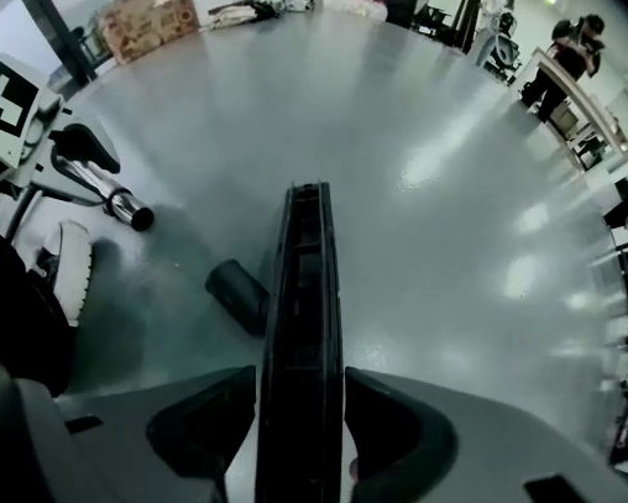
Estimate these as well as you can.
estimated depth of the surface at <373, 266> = 21.7 cm
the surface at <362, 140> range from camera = 29.7 cm
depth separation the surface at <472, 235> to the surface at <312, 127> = 4.7 cm
